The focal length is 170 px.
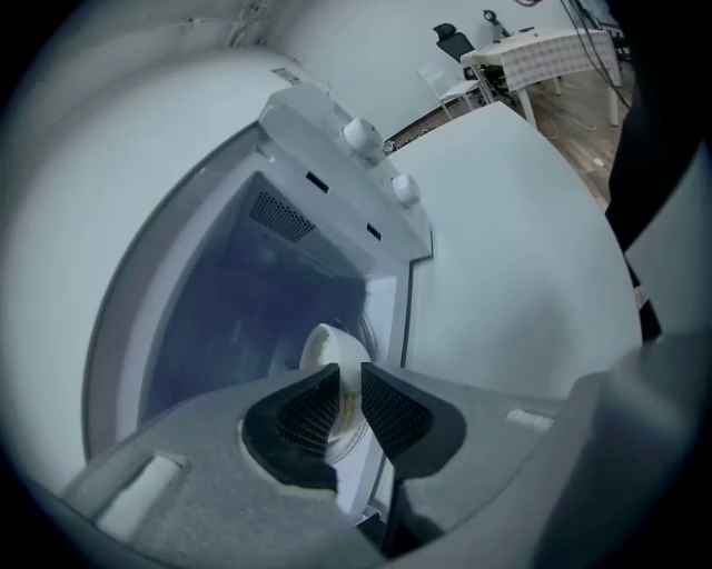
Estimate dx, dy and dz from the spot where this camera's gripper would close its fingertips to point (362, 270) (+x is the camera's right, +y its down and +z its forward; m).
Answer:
(0.004, -0.068, 0.101)

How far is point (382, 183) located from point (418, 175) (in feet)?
0.889

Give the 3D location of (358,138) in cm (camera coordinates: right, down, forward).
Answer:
(0.6, -12.9, 12.3)

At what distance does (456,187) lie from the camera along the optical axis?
0.250 metres

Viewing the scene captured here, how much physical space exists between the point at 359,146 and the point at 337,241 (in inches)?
3.67

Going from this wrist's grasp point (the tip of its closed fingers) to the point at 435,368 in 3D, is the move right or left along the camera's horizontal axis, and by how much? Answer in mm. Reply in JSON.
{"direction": "right", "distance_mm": 86}

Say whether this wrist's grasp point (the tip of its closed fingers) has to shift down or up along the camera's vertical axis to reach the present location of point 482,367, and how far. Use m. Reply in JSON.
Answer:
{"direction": "down", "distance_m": 0.033}

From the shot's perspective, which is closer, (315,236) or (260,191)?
(260,191)

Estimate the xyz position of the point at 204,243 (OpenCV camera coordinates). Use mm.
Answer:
(-85, -22, 77)

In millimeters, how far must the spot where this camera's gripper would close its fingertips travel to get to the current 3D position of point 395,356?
79

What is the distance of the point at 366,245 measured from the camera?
172 millimetres

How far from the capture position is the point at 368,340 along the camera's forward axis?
0.617 feet

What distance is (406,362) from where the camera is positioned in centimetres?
19.2

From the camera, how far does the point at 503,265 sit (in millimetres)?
158

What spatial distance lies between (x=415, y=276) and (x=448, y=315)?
78 mm

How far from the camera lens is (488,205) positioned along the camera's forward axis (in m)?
0.195

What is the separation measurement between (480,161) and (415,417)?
1.282 ft

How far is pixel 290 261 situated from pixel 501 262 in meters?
0.267

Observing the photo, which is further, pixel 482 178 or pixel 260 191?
pixel 482 178

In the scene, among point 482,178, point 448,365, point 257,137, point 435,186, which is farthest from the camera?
point 435,186

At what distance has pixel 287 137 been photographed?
0.336 feet

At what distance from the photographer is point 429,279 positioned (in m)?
0.222

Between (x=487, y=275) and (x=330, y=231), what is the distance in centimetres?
18.6

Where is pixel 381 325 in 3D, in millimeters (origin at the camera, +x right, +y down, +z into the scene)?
(33, 49, 188)

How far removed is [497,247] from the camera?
170 millimetres

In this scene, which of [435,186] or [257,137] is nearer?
[257,137]

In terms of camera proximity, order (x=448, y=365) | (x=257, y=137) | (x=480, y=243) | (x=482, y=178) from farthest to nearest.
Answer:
(x=482, y=178), (x=480, y=243), (x=448, y=365), (x=257, y=137)
